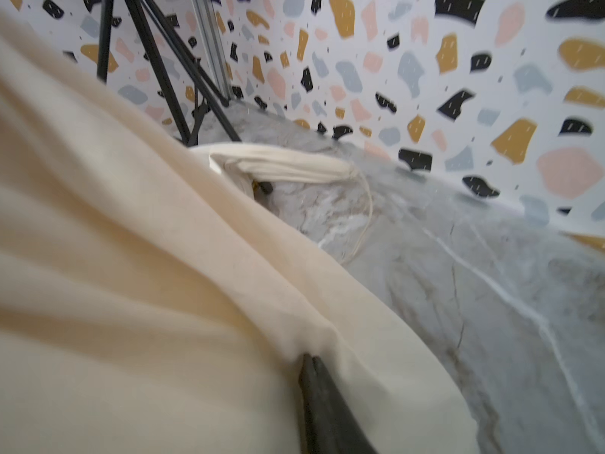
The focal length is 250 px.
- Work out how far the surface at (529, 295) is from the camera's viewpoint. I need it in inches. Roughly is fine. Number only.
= 12
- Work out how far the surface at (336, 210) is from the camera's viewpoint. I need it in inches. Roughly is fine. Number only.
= 15
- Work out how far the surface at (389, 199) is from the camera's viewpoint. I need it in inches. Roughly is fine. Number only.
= 16
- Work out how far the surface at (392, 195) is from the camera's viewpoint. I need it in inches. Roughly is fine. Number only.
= 16
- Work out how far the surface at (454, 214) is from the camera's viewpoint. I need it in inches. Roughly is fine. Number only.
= 15
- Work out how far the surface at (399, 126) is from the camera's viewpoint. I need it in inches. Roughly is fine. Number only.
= 17
